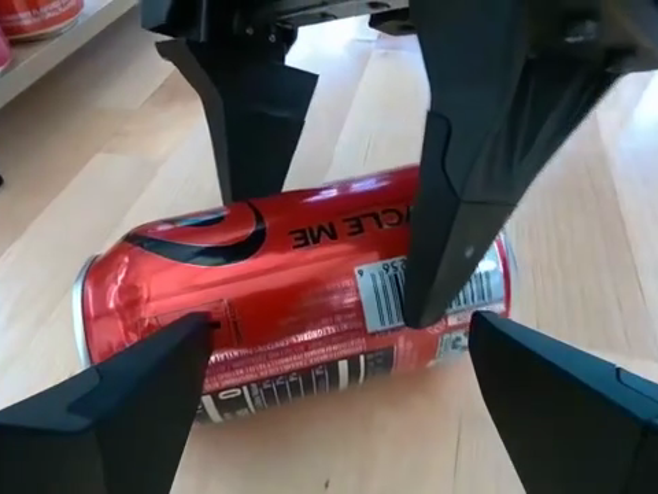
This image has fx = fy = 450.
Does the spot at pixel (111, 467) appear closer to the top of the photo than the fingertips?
no
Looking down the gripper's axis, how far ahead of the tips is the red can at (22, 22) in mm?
178
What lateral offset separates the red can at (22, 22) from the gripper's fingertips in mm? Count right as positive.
-163
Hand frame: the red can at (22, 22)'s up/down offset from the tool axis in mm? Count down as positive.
-92
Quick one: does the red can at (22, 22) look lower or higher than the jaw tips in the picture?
higher
